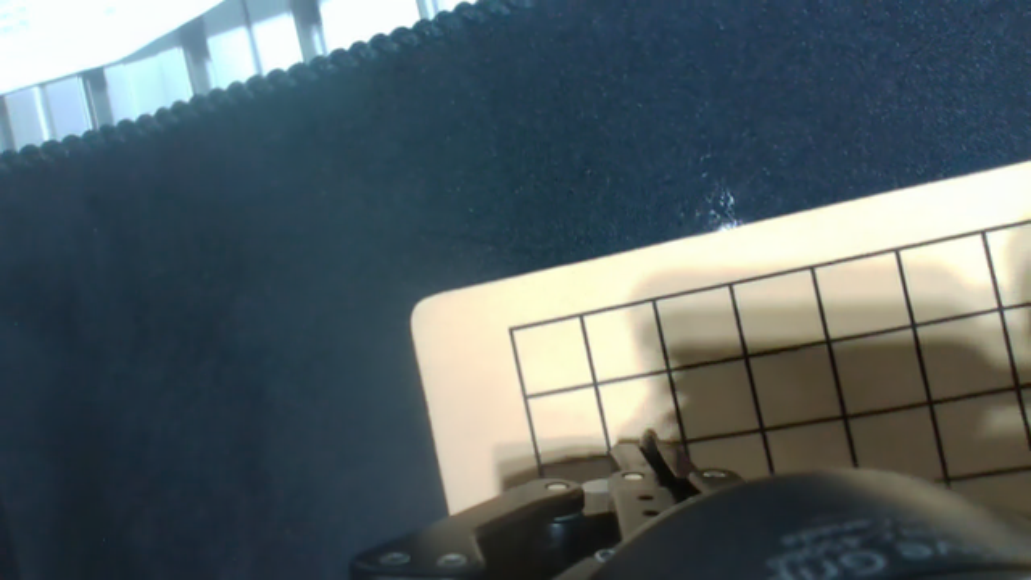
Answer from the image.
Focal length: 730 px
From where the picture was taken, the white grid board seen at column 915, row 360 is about 214 mm away.
